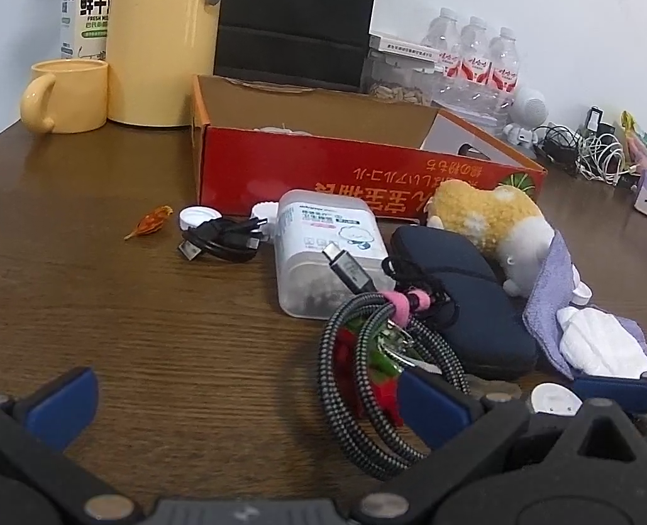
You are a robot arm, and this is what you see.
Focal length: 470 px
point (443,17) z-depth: 0.74 m
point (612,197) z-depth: 0.75 m
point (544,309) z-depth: 0.27 m
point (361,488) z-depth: 0.18 m
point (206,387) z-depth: 0.21 m
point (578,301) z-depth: 0.35 m
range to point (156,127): 0.53 m
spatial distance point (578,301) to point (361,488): 0.27 m
